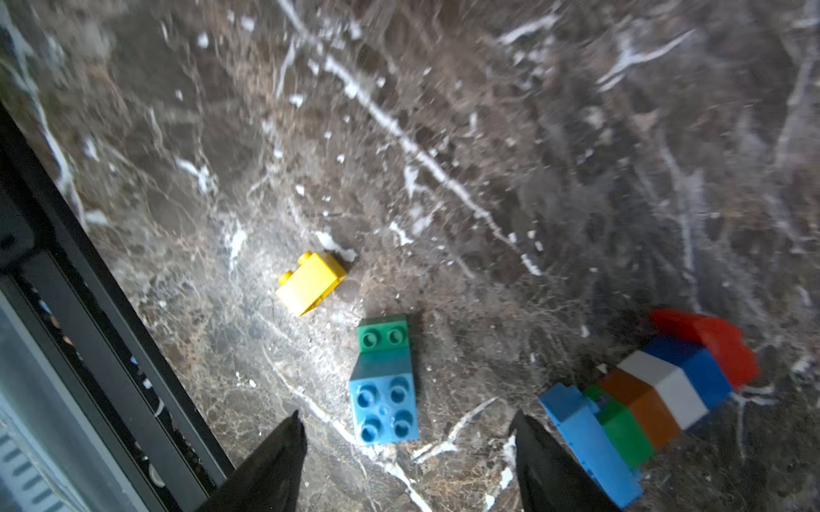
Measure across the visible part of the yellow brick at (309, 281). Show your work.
True size ≈ 2.2 cm
Opposite edges: (297, 269), (325, 297)
Size in the image = sqrt((325 - 297)^2 + (297 - 269)^2) = 40 px
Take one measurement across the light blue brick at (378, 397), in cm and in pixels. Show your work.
True size ≈ 3.1 cm
Opposite edges: (350, 400), (414, 394)
Size in the image = sqrt((414 - 350)^2 + (400 - 394)^2) = 64 px
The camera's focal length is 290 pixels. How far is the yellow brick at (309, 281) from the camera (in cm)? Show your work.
Distance = focal length * true size / size in the image = 290 * 2.2 / 40 = 15.9 cm
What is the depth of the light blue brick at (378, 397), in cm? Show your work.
Distance = focal length * true size / size in the image = 290 * 3.1 / 64 = 14.0 cm
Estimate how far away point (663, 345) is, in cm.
19.2
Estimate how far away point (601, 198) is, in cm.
19.8
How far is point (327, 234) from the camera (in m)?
0.20
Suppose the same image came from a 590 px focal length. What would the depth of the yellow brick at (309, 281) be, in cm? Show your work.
Distance = focal length * true size / size in the image = 590 * 2.2 / 40 = 32.5 cm
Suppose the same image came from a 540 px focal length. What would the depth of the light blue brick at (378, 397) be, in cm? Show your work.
Distance = focal length * true size / size in the image = 540 * 3.1 / 64 = 26.2 cm
